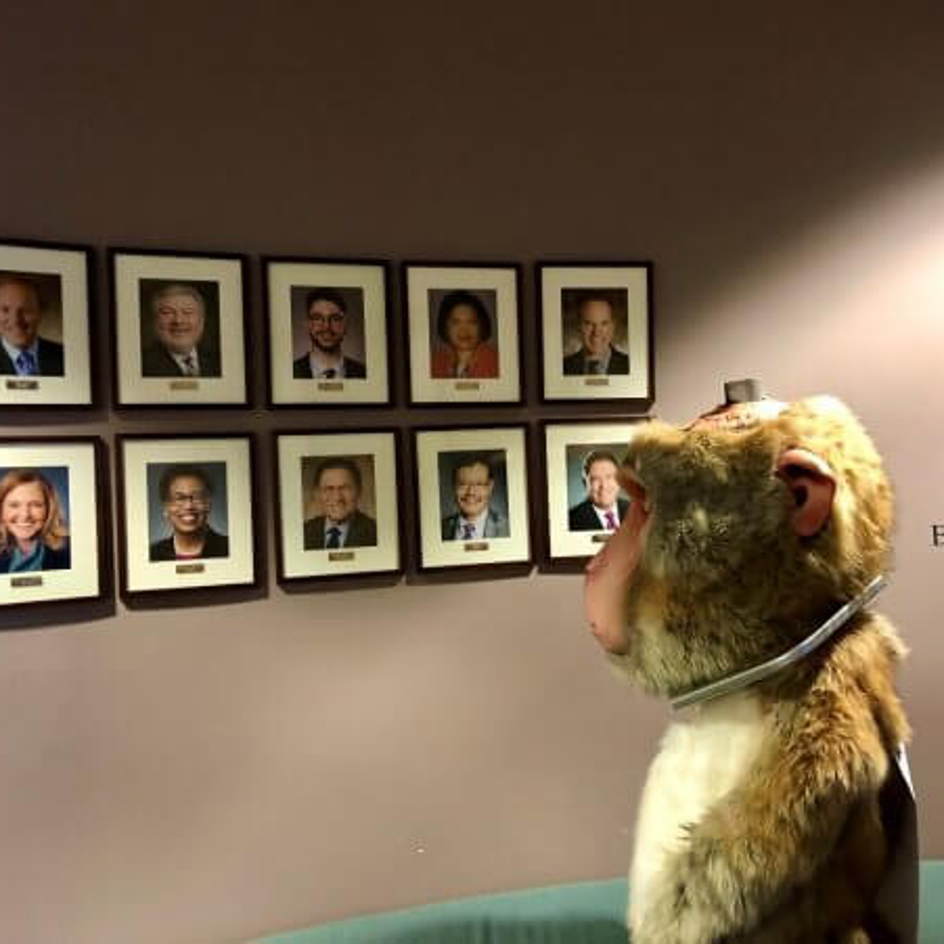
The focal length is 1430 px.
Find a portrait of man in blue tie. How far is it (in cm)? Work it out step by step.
Location: (15, 325)
Endpoints: (7, 273), (24, 375)
Apparent size = √((24 - 7)² + (375 - 273)²) = 103 px
Real size ≈ 25.5 cm
Distance = focal length · real size / apparent size = 1430 · 25.5 / 103 = 354.0 cm
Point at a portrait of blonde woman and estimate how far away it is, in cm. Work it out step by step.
Location: (26, 526)
Endpoints: (21, 572), (28, 469)
Apparent size = √((28 - 21)² + (572 - 469)²) = 103 px
Real size ≈ 25.2 cm
Distance = focal length · real size / apparent size = 1430 · 25.2 / 103 = 349.9 cm
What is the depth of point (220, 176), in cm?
371.0
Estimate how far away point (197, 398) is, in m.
3.667
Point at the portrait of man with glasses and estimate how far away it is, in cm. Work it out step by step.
Location: (189, 511)
Endpoints: (187, 559), (191, 465)
Apparent size = √((191 - 187)² + (559 - 465)²) = 94 px
Real size ≈ 24.1 cm
Distance = focal length · real size / apparent size = 1430 · 24.1 / 94 = 366.6 cm
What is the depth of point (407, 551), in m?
3.855
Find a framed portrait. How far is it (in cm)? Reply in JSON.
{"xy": [24, 522], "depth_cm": 349.9}
